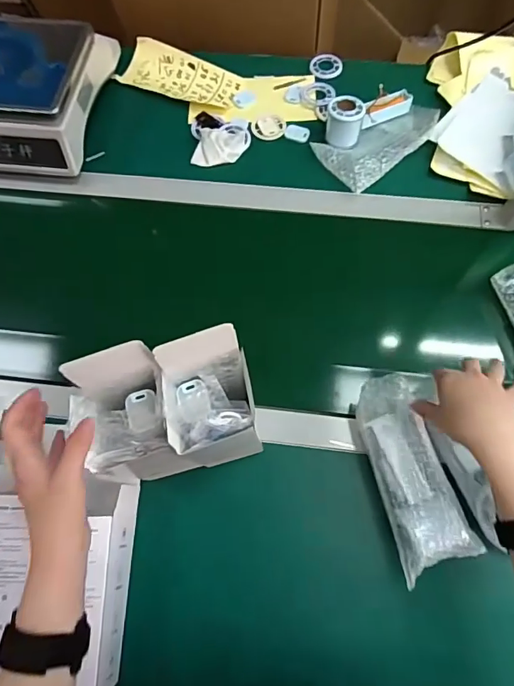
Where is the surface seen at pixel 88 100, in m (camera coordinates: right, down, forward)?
(-0.263, -0.381, 0.700)

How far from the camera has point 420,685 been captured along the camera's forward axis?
19.07 inches

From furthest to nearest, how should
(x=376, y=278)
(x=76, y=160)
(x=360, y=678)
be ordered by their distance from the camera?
(x=376, y=278) > (x=76, y=160) > (x=360, y=678)

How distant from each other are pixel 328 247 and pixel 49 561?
631mm

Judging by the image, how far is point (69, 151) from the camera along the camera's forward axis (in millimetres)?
672

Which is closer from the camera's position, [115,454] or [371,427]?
[115,454]

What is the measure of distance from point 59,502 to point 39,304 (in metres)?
0.828

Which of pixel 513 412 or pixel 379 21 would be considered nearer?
pixel 513 412

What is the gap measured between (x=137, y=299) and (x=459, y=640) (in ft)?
2.106

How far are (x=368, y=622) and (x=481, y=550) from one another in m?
0.149

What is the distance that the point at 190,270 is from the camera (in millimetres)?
801

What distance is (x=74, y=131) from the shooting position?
0.673m

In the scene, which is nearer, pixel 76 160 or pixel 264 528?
pixel 264 528

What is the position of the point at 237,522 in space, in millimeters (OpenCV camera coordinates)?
(-24, 219, 568)

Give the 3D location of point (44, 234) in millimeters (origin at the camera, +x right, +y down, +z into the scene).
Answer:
(-485, -247, 1032)

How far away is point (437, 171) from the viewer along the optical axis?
68.3 centimetres

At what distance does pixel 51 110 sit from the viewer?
62.9 cm

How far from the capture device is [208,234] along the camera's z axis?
783mm

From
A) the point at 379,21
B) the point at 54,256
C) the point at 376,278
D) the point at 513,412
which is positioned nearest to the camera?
the point at 513,412

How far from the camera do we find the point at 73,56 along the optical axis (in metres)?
0.660

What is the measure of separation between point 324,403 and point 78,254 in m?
0.694

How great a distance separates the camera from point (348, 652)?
51.5 centimetres

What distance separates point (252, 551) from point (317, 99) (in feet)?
2.299
